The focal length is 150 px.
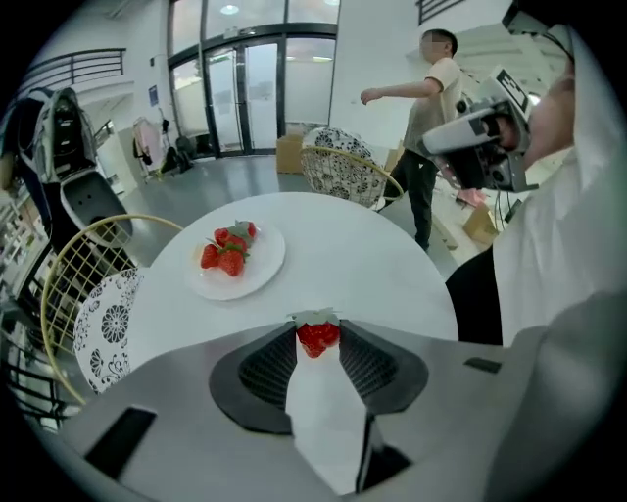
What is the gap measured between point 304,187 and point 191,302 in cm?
204.4

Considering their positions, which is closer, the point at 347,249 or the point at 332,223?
the point at 347,249

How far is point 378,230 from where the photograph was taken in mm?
261

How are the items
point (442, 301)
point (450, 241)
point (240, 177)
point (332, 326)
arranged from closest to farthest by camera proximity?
point (332, 326)
point (442, 301)
point (450, 241)
point (240, 177)

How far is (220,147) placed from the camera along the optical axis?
103.50 inches

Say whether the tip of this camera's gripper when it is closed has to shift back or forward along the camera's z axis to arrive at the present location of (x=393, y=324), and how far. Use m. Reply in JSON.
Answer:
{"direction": "forward", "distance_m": 0.037}

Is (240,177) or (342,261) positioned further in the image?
(240,177)

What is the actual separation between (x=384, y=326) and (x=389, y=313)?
0.058ft

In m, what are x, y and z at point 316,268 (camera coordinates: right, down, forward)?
(0.002, 0.026, 0.195)

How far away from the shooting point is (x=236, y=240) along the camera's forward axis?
0.179 metres

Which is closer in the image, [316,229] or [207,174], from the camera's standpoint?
[316,229]

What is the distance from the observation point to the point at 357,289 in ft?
0.578

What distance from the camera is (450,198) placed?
2782 millimetres

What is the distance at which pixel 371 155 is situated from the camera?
0.399 metres

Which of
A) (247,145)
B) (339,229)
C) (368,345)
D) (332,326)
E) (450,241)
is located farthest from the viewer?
(247,145)

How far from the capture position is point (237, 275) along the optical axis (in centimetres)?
16.3

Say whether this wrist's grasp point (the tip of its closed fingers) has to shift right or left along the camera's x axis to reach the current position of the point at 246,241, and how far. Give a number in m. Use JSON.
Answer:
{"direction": "left", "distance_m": 0.100}

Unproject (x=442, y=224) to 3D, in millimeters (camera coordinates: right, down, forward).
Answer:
(2003, -390, 1898)

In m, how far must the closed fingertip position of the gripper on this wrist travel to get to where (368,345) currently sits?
0.046

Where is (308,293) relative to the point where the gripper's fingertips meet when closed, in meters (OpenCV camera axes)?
(-0.016, -0.001, 0.059)

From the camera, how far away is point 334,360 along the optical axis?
11.8 cm

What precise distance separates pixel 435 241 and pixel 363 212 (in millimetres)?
1870

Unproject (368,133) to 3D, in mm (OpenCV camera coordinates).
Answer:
(1032, -2217, 2339)

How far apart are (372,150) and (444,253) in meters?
1.740

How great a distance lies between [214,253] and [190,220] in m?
1.910

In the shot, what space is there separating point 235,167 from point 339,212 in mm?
3035

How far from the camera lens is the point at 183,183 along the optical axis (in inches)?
80.55
